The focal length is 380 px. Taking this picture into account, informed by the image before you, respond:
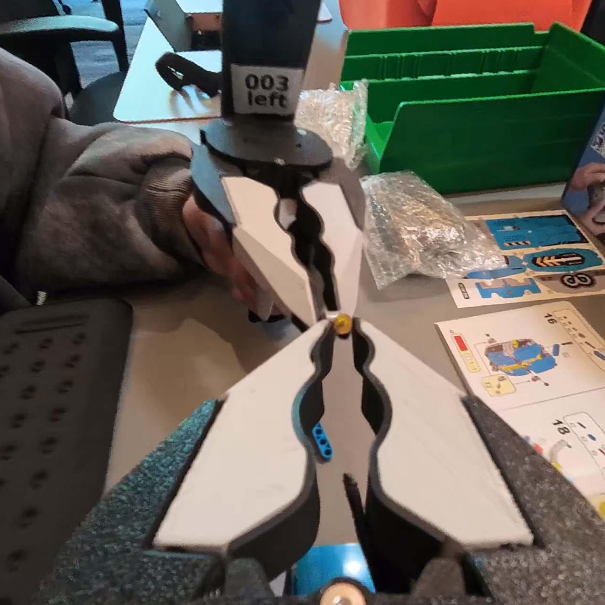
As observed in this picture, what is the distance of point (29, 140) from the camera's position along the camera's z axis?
354 mm

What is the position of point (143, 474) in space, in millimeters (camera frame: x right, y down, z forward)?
(-31, 34, 75)

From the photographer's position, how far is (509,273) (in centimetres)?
35.5

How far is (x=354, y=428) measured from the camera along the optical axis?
256 millimetres

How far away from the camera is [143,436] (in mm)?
265

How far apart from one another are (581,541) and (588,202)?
17.48 inches

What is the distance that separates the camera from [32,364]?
0.290m

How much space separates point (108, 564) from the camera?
0.193 feet

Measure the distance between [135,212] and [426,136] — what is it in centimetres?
27.5

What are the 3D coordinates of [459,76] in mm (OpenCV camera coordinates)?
(217, -297, 548)

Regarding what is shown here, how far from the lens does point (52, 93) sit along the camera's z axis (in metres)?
0.388

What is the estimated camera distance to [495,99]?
37.0 cm

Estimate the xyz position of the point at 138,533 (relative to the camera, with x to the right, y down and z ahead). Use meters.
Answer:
(-0.027, 0.039, 0.063)

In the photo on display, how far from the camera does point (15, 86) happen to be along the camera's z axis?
35.5 cm

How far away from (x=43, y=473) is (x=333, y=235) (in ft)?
0.710
